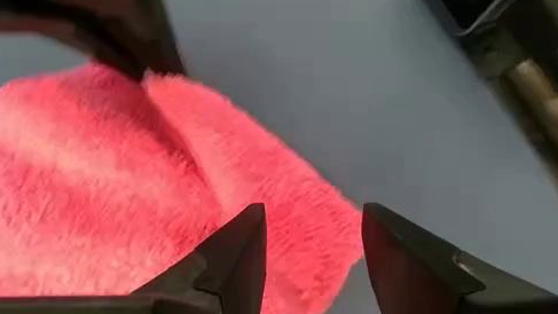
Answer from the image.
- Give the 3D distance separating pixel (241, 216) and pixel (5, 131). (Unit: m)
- 0.130 meters
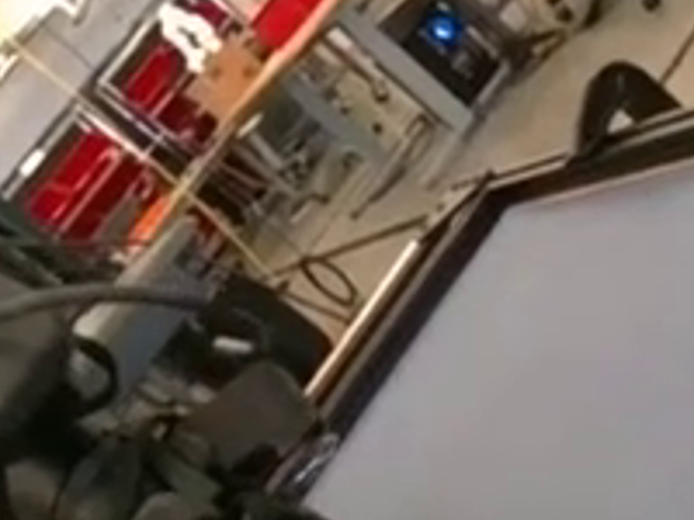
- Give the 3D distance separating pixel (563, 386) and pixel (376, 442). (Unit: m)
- 0.217 meters
